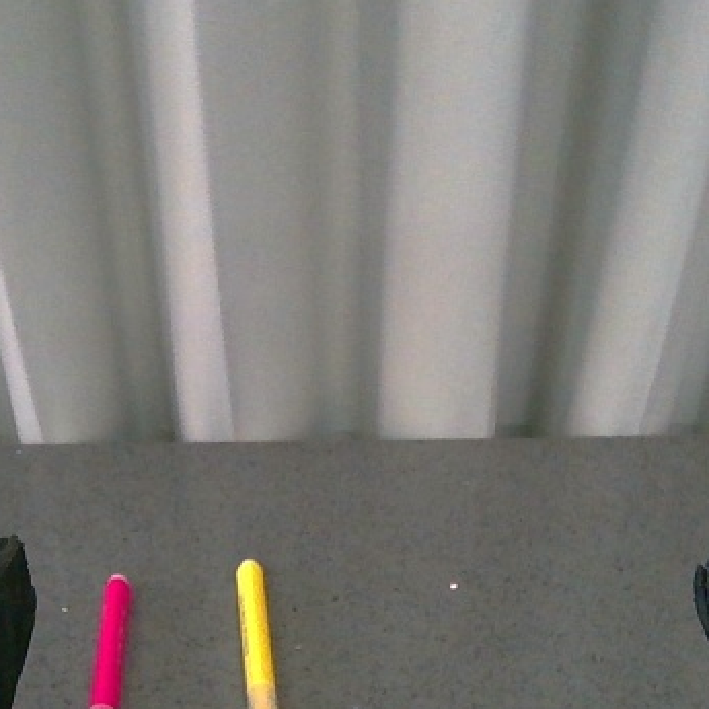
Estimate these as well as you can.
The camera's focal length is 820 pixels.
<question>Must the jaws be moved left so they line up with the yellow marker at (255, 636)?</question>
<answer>yes</answer>
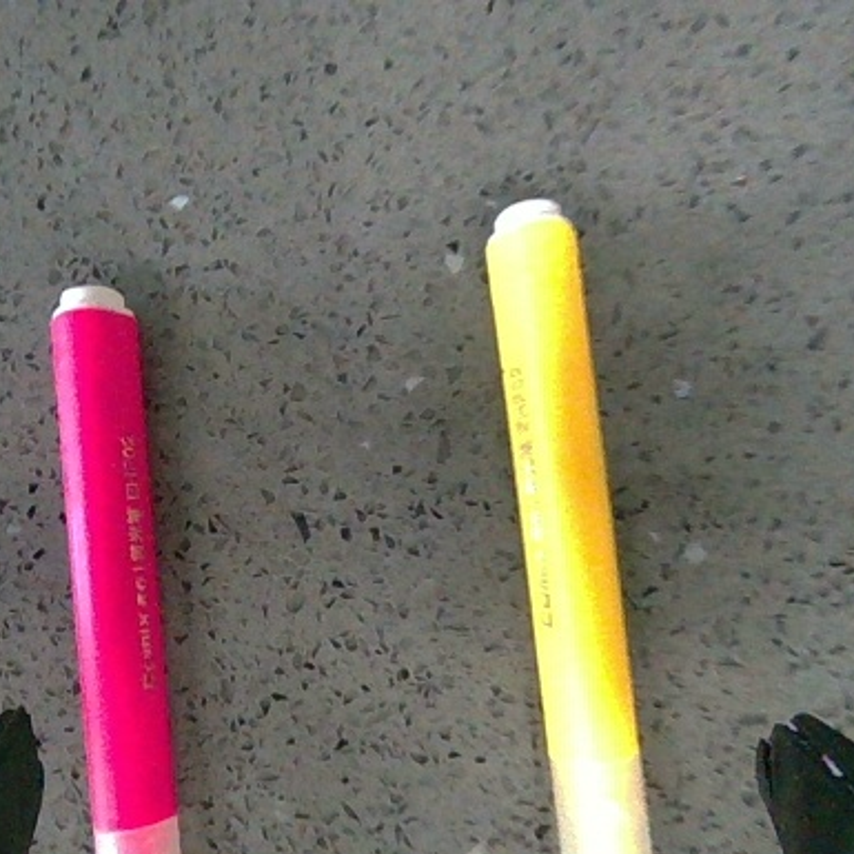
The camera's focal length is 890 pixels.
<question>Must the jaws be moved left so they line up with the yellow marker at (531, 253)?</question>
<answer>no</answer>
